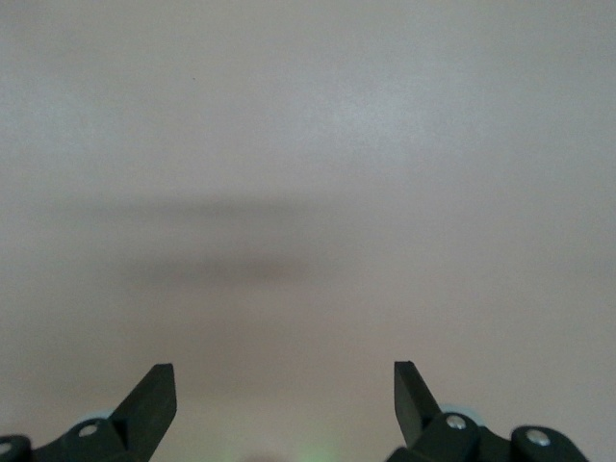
### Can you tell if the spot at pixel (387, 238) is more than 30 inches away from the camera?
[A] Yes
[B] No
B

### Checking: how far is the spot at pixel (580, 385) from my camera right now?
[A] 24.8 inches
[B] 42.9 inches
A

### What is the depth value of the spot at pixel (546, 124)?
[A] 35.2 inches
[B] 21.2 inches
B

### Where along the depth axis is the spot at pixel (224, 201), counting from the camera?
[A] 11.3 inches
[B] 22.2 inches
[C] 43.6 inches
[D] 85.8 inches
B

### How far off is the spot at pixel (387, 238) from the spot at pixel (546, 124)?
[A] 6.6 inches
[B] 11.1 inches
[C] 18.7 inches
[D] 31.4 inches
B

### Which sits closer to the camera, the spot at pixel (204, 377) or the spot at pixel (309, 103), in this frame?
[A] the spot at pixel (309, 103)
[B] the spot at pixel (204, 377)
A

### How far away does the spot at pixel (68, 84) sit from the point where this was shot?
[A] 34.6 inches
[B] 20.8 inches
B

